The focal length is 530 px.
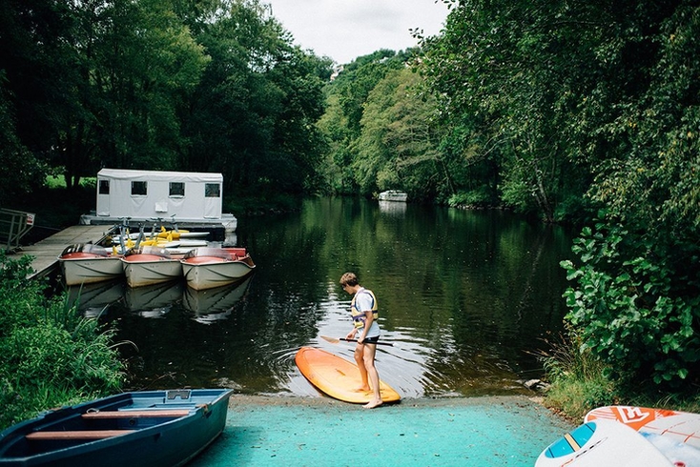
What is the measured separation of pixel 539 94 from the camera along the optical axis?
915 cm

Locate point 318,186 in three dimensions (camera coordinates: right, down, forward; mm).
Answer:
(-3805, -5623, 63281)

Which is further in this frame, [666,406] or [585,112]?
[585,112]

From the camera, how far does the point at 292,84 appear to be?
49781 millimetres

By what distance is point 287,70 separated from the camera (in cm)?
4962

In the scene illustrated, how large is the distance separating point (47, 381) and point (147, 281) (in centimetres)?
1028

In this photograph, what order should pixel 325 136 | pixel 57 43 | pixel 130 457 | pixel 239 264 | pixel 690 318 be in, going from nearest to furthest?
pixel 130 457 < pixel 690 318 < pixel 239 264 < pixel 57 43 < pixel 325 136

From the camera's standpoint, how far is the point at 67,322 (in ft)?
28.4

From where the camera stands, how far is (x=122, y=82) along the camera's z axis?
106ft

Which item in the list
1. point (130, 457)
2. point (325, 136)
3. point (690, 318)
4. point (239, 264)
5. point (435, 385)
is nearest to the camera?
point (130, 457)

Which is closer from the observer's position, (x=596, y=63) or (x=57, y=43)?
(x=596, y=63)

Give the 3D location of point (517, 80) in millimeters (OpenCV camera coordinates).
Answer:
(3072, -2809, 9750)

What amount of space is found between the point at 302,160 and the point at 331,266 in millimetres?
32902

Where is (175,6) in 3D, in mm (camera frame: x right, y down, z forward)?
(-13155, -17098, 39938)

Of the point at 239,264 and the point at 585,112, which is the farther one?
the point at 239,264

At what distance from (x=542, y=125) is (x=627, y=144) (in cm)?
199

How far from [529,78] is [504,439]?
248 inches

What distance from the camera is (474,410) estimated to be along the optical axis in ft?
23.7

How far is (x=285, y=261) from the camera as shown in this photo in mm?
22250

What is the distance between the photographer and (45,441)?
4.48 meters

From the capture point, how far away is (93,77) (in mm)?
31688

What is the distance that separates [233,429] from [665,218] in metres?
5.48

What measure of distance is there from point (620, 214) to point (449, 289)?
11235 millimetres
